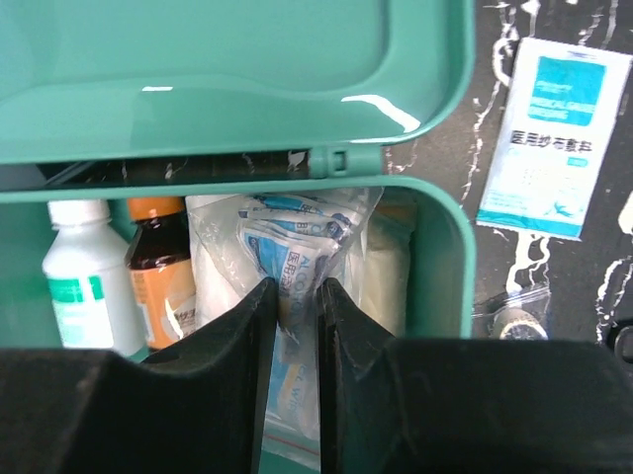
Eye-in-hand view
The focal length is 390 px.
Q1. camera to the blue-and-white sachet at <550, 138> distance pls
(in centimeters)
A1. 21.1 centimeters

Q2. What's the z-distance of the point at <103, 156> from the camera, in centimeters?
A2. 11.7 centimeters

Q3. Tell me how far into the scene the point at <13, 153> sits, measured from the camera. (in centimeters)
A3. 12.1 centimeters

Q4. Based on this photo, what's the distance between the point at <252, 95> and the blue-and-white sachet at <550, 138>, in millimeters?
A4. 174 millimeters

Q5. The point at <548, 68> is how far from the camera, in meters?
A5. 0.205 meters

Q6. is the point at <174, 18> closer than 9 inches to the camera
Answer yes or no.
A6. yes

